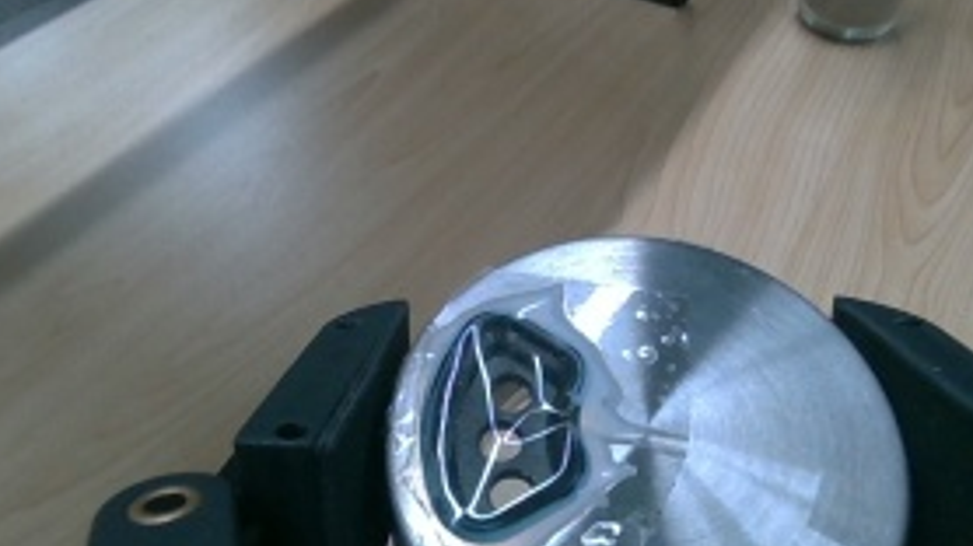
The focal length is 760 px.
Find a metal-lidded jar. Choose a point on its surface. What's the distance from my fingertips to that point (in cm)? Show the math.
Where the fingertips would meet: at (604, 359), depth ≈ 11.4 cm
Metal-lidded jar: at (656, 467), depth ≈ 7.9 cm
Ahead = object depth - fingertip depth = 7.9 - 11.4 = -3.5 cm
Right of the fingertips ≈ 0.2 cm
Down from the fingertips ≈ 0.9 cm
Distance = sqrt(ahead^2 + right^2 + down^2) = sqrt((-3.5)^2 + 0.2^2 + 0.9^2) = 3.6 cm
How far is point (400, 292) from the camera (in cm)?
42.2
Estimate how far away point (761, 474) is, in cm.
7.8
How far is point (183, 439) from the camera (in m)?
0.359
